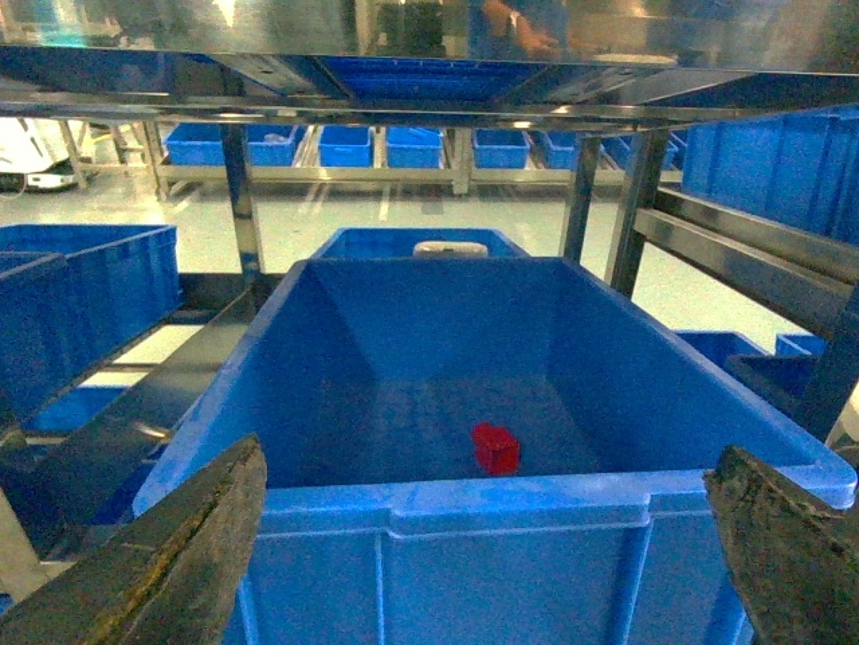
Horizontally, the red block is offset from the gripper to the right.
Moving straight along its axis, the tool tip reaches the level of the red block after 32.7 cm.
